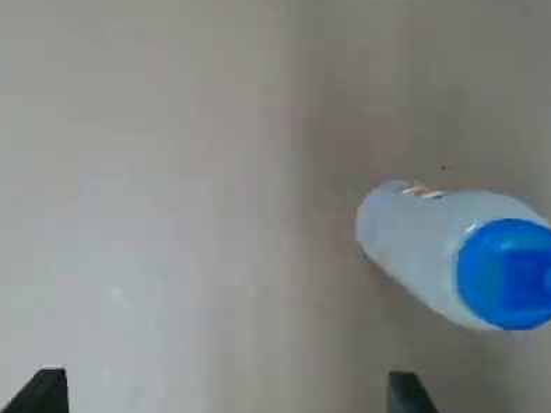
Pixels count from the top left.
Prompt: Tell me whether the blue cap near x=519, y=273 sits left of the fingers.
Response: No

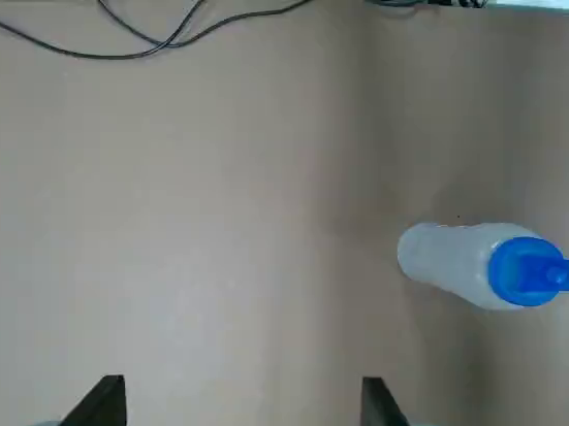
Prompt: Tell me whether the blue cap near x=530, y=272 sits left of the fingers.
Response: No

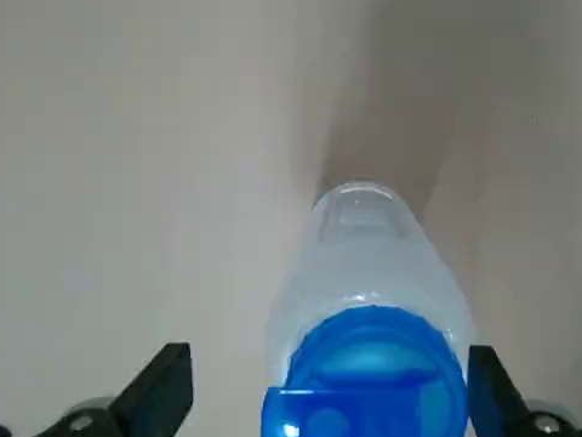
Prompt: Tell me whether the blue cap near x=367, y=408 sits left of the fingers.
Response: No

